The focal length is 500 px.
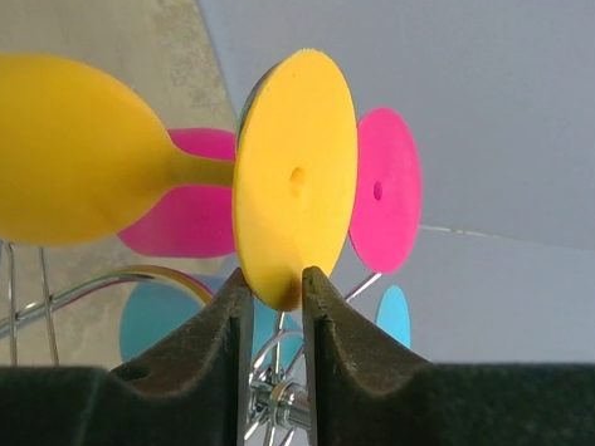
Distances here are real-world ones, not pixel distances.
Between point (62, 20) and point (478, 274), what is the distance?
1.812 feet

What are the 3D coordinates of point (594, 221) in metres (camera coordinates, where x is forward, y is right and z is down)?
(0.603, 0.358, -0.002)

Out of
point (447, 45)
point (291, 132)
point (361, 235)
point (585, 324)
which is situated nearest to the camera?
point (291, 132)

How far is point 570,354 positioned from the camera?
0.543 meters

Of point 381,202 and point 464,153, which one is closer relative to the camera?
point 381,202

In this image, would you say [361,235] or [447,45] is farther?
[447,45]

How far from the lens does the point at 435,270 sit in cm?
66.4

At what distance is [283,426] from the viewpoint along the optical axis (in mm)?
188

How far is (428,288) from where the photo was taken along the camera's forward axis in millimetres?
646

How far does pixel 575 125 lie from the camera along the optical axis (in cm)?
52.9

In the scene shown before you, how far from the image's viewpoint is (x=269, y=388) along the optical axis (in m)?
0.189

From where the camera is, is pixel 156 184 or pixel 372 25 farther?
pixel 372 25

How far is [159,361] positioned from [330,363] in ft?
0.092

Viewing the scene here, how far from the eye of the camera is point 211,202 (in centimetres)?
25.8

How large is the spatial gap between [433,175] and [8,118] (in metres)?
0.575

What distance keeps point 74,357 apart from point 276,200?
46.2cm

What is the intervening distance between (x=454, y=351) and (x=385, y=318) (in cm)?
34.8

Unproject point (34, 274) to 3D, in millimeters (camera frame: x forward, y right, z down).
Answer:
(444, -242, 47)

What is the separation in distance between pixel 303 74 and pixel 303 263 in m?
0.052

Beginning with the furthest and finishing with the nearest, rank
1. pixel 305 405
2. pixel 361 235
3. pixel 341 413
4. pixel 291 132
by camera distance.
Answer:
pixel 361 235 > pixel 305 405 > pixel 291 132 > pixel 341 413

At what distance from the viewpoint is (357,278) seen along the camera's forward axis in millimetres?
685

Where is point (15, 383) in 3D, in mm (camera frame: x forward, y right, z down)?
(33, -19, 11)

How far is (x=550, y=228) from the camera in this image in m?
0.636
